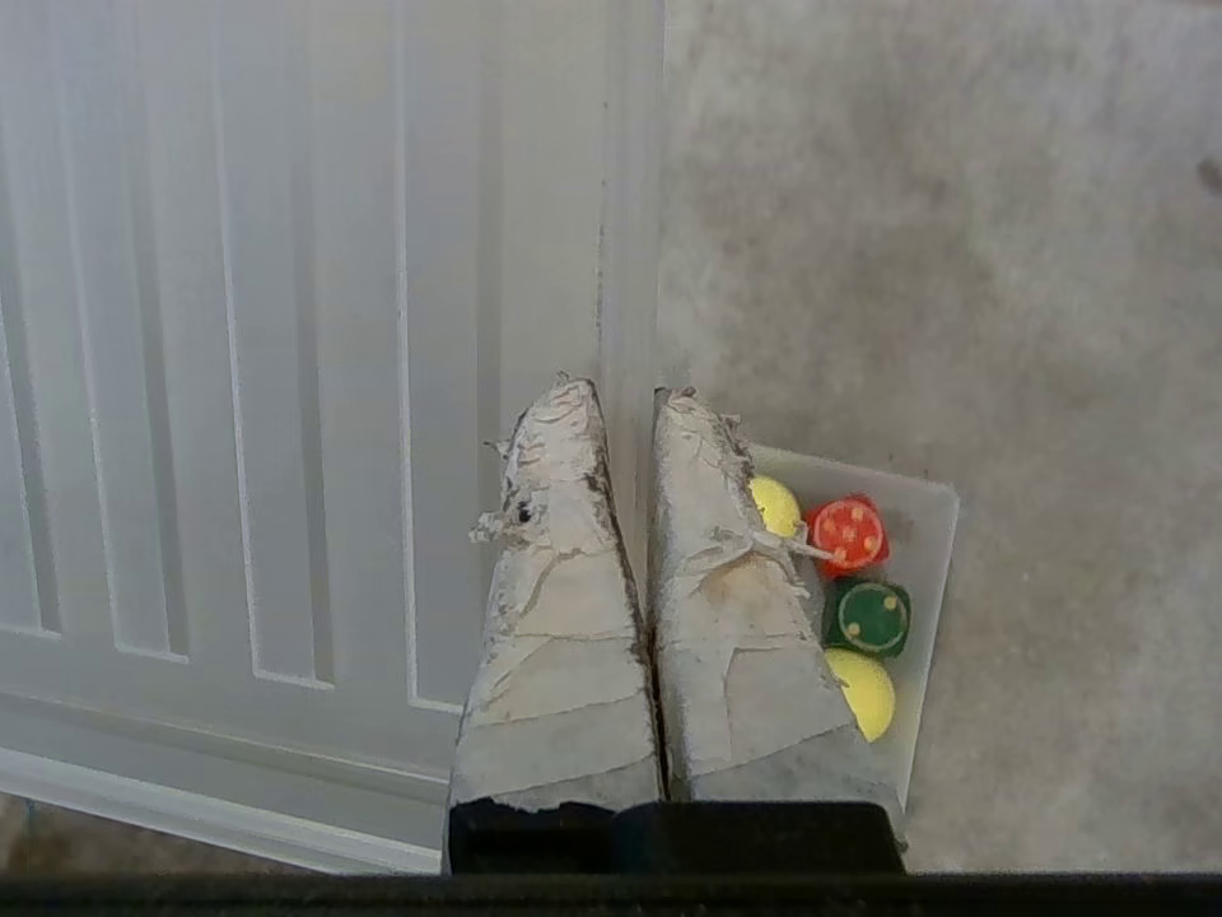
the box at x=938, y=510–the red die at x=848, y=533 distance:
6 centimeters
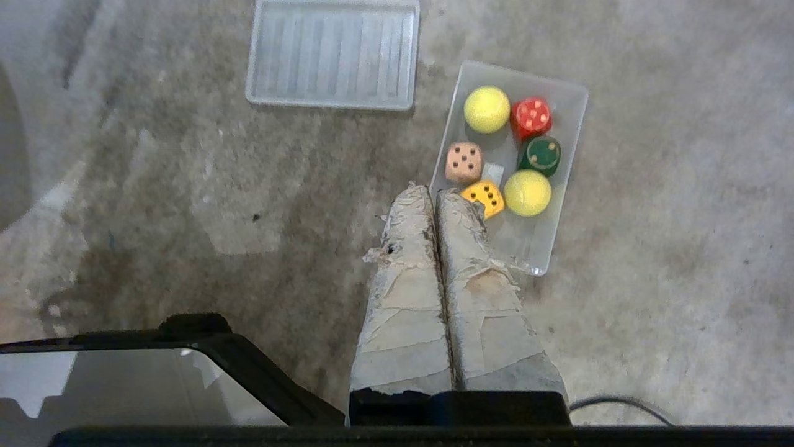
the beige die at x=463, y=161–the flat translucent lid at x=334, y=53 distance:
29 centimeters
